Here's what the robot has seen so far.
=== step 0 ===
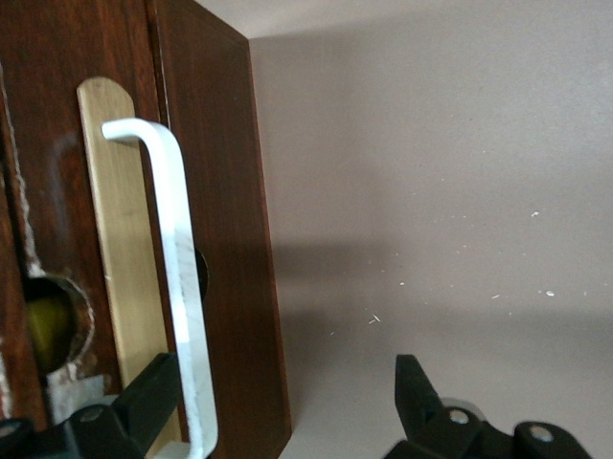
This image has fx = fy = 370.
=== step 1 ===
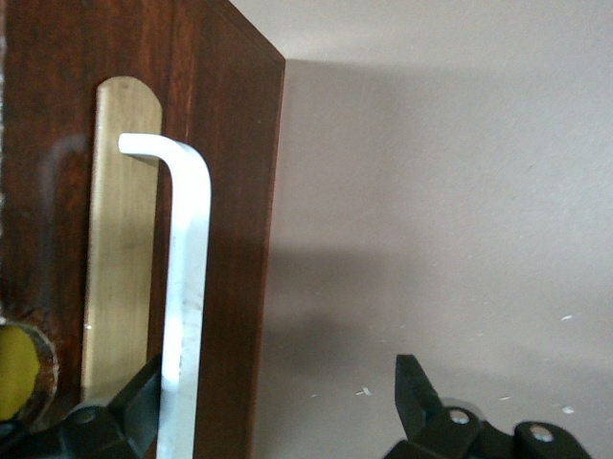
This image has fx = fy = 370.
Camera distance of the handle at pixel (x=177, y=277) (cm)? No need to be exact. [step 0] around 16 cm
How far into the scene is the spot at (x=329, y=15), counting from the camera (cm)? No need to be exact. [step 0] around 28 cm
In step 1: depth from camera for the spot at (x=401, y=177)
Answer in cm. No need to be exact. around 25 cm
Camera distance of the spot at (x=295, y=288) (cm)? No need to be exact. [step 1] around 28 cm
